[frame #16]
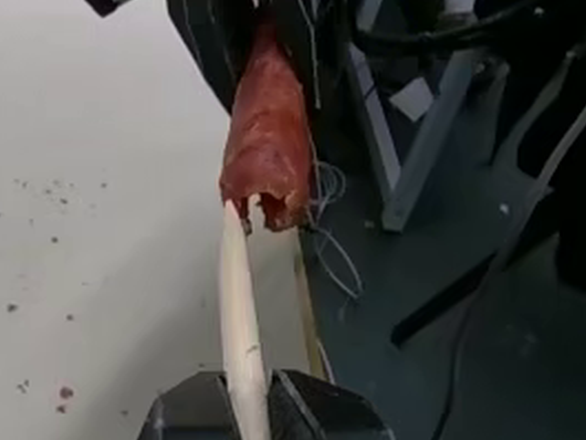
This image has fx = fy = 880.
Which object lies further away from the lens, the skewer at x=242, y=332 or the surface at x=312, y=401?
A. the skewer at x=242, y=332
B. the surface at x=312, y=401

A

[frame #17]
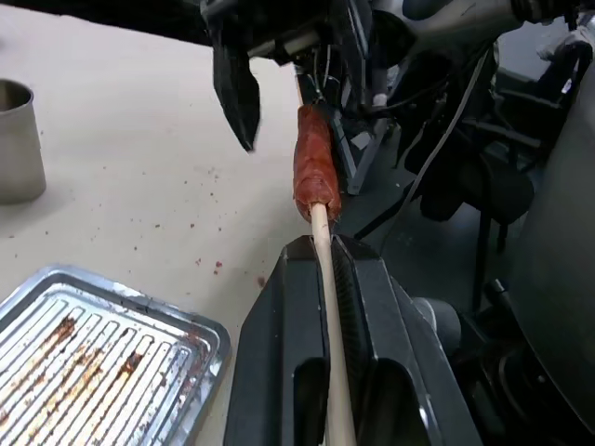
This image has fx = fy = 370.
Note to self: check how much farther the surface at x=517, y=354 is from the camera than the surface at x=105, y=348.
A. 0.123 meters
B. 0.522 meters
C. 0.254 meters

A

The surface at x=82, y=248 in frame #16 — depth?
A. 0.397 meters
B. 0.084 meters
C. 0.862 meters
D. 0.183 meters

A

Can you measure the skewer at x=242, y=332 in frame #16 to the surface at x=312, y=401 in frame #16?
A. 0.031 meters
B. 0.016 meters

A

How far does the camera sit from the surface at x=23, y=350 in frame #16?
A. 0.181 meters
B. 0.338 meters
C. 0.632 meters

B

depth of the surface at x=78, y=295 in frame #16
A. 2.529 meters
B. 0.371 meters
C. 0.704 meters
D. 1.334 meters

B

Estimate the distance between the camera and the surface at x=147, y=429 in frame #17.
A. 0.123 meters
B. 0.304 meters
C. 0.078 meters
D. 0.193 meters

D

